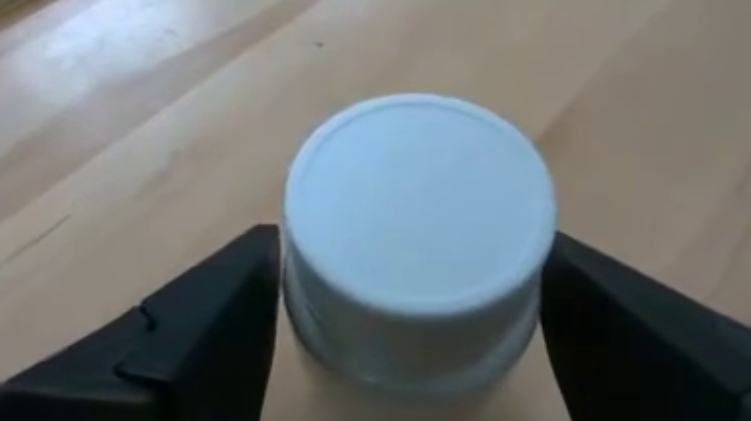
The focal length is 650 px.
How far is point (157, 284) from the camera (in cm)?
15.6
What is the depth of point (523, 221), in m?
0.09
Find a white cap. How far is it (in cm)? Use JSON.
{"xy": [422, 199], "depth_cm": 8.6}
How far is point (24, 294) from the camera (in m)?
0.15
